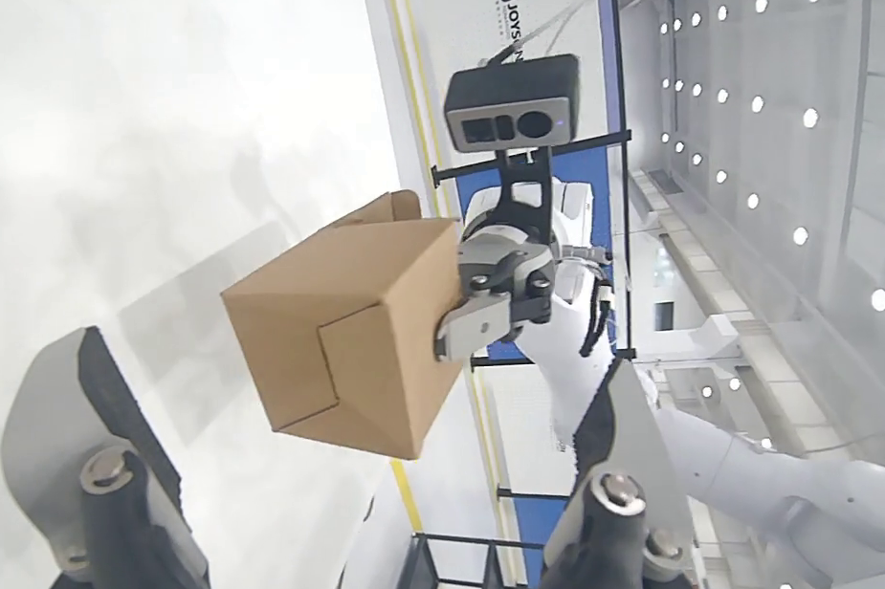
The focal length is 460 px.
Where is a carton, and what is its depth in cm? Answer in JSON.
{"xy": [344, 334], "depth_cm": 18.0}
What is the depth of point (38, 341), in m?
0.193
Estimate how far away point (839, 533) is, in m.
0.436
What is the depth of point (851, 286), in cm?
394.8
